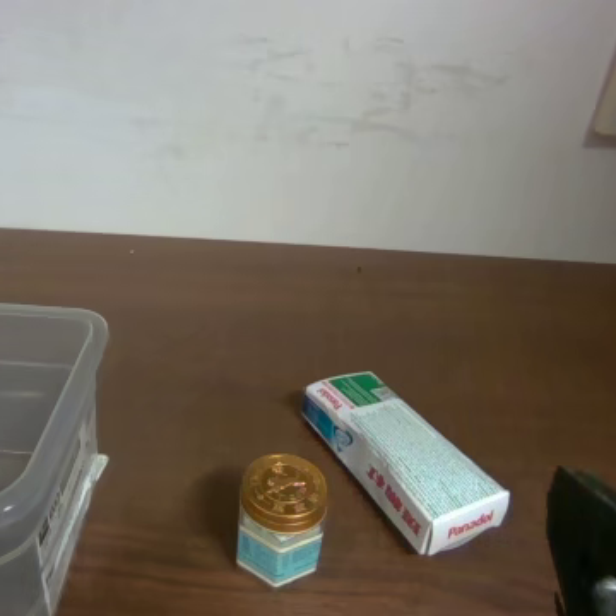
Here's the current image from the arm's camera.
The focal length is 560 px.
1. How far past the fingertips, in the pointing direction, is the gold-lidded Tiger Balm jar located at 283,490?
Something like 122 mm.
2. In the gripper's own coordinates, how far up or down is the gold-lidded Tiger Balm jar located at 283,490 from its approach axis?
You'd move 108 mm down.
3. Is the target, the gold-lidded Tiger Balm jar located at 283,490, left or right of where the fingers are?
Right.
